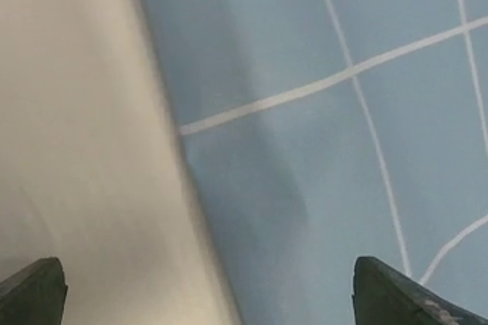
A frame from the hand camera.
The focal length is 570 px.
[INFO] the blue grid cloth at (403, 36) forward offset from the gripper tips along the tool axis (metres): 0.101
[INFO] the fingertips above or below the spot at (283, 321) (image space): above
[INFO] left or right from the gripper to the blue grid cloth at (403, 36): right
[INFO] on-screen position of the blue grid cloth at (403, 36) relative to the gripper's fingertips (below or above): above
